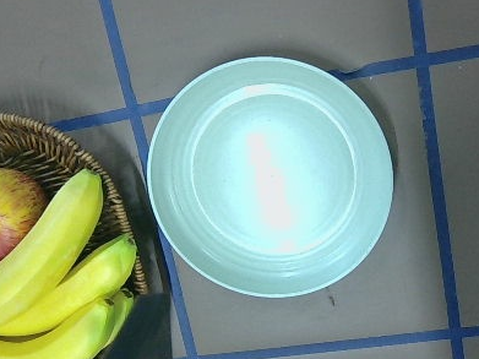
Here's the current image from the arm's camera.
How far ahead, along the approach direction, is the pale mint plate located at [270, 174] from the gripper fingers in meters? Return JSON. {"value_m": 0.309}
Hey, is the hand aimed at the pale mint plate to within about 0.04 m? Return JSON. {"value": false}
